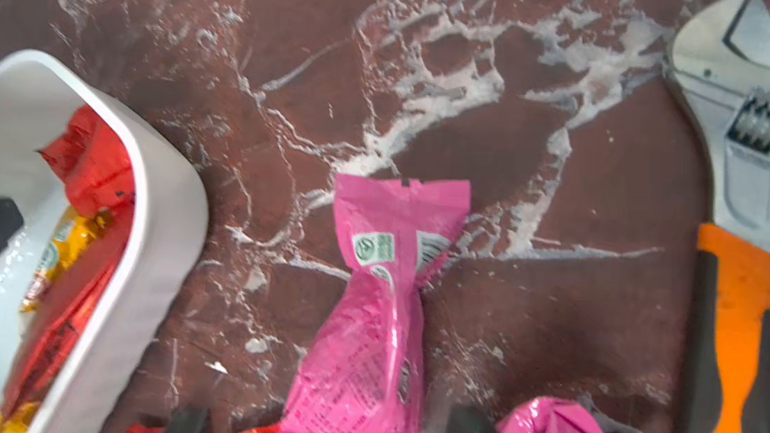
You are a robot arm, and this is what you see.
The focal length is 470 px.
On the screen, which way vertically is the whole wrench at <731, 331> from the box at <174, 214>? Up or down?
[A] down
[B] up
A
Does moving the box at <174, 214> to where the whole wrench at <731, 331> is mean moving it farther from the camera or closer to the camera?
[A] closer
[B] farther
A
In the camera view, which way is the box at <174, 214> from the whole wrench at <731, 331>: left or right?
[A] right
[B] left
B
